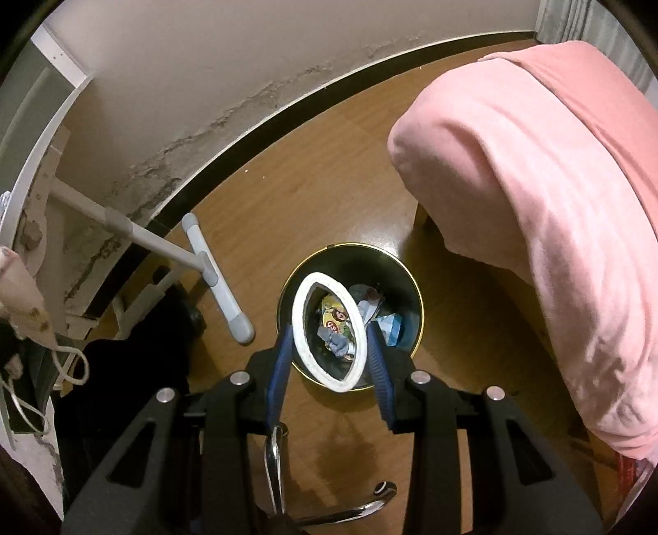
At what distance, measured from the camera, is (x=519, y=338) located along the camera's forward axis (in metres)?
0.519

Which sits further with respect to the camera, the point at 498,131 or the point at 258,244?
the point at 258,244

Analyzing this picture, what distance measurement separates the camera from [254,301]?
680mm

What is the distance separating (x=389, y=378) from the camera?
8.0cm

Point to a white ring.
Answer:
(302, 341)

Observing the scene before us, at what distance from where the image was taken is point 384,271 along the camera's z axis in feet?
1.573

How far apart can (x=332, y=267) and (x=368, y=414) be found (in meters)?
0.379

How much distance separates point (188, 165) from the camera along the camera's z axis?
68.4 cm

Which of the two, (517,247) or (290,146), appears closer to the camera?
(517,247)

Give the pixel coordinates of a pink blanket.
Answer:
[554, 185]

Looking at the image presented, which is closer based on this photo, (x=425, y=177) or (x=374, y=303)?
(x=425, y=177)

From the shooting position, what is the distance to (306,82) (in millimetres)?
698

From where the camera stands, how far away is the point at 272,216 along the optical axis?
73.9cm

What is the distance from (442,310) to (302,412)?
0.441 m

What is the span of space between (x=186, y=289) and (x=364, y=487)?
80.8cm

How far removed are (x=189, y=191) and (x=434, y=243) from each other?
807 millimetres

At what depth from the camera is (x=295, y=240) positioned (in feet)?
2.307

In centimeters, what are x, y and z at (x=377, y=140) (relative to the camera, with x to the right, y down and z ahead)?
(15.6, -43.3, 75.3)

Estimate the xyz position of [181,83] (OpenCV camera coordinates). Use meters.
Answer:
(-0.396, -0.499, 0.447)
